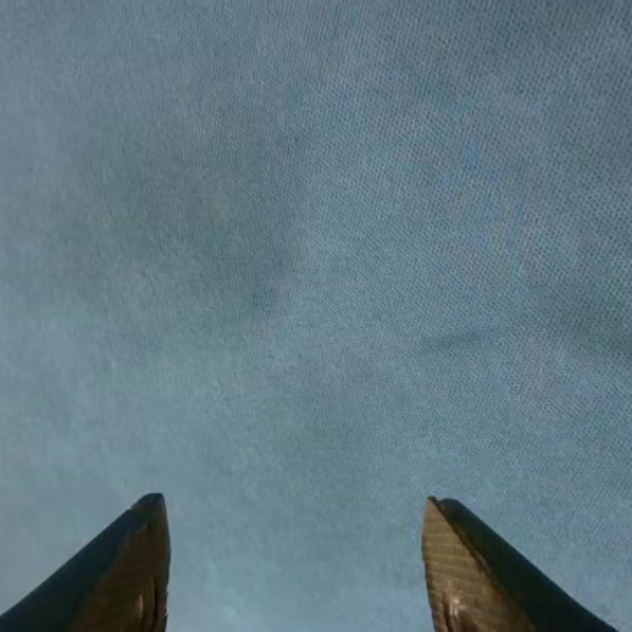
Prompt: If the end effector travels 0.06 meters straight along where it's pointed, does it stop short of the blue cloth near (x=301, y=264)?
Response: yep

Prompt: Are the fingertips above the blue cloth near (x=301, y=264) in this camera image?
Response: nope

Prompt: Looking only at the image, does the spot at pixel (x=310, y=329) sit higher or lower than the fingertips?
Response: higher

